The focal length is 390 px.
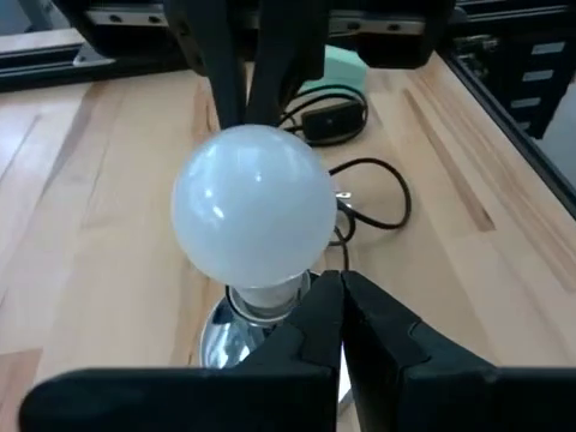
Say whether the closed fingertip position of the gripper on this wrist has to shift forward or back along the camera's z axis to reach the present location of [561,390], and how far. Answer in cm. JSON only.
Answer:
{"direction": "back", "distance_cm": 7.6}

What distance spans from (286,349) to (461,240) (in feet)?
0.833

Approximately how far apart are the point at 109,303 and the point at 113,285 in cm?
1.5

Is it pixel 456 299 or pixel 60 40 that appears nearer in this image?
pixel 456 299

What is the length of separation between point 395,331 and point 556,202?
0.992 feet

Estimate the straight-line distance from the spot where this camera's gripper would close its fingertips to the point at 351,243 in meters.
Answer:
0.183

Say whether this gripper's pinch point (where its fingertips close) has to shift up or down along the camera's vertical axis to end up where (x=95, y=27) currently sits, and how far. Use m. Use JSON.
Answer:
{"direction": "up", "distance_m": 0.116}

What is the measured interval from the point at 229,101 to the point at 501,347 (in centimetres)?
20.8

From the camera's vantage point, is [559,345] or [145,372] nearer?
[145,372]

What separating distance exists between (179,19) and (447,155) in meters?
0.261

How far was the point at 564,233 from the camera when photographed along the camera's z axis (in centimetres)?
27.7

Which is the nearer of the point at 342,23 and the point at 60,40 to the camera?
the point at 342,23

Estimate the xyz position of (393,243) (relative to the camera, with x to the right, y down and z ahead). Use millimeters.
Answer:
(78, 20, 285)

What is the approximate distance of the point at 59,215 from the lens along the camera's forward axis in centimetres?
33.2

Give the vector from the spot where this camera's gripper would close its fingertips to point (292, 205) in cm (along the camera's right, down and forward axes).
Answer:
(-1.4, -2.3, 0.9)

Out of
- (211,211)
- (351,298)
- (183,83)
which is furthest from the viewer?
(183,83)

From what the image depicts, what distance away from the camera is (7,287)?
28.6 centimetres

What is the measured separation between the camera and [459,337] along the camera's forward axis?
0.232 m

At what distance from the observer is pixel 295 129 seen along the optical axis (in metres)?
0.380

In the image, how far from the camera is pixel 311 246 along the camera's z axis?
0.405 feet

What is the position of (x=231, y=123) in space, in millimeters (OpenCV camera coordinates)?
(-25, -42, 176)

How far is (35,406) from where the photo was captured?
1.39 inches

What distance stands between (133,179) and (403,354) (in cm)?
33.9

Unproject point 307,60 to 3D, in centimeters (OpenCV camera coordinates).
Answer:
(1.0, -7.5, 18.9)

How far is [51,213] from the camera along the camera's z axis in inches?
13.20

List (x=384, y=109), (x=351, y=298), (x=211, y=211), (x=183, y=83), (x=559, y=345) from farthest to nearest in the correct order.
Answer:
(x=183, y=83) → (x=384, y=109) → (x=559, y=345) → (x=211, y=211) → (x=351, y=298)

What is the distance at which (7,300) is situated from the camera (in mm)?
279
